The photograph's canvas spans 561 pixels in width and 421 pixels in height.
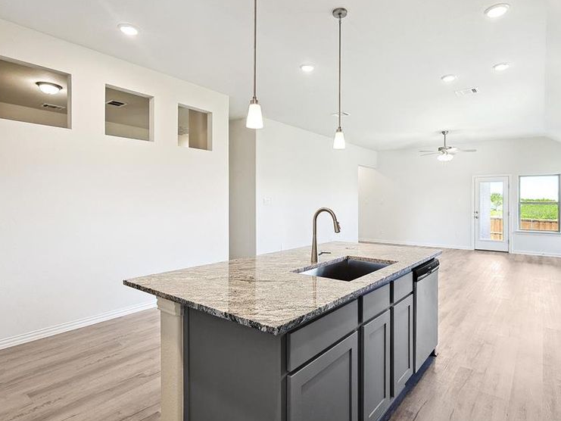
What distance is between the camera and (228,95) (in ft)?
16.5

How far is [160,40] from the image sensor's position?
11.1 ft

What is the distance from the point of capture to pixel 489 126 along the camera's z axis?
264 inches

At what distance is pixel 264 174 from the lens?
622 centimetres

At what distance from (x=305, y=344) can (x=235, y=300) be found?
13.2 inches

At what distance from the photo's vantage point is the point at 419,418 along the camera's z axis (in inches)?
79.7

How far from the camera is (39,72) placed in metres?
4.34

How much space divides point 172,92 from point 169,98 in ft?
0.28

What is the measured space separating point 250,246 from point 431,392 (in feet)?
13.5

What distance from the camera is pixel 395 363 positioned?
6.72 feet

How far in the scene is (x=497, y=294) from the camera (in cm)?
462

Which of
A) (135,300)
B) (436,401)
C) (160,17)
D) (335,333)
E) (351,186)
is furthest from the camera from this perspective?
(351,186)

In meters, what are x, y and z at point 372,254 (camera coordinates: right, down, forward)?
(0.69, 0.33, 2.63)

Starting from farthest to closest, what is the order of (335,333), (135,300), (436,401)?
(135,300)
(436,401)
(335,333)

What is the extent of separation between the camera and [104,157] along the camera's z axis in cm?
372

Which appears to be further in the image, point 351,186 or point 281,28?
point 351,186

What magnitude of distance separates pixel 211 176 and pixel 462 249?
6.87 metres

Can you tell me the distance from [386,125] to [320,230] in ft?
8.31

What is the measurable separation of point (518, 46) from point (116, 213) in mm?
4310

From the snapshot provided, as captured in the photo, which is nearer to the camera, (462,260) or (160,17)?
(160,17)

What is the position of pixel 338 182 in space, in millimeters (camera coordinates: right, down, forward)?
(1352, -662, 8189)

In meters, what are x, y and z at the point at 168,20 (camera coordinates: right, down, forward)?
(-0.93, -1.59, 3.01)
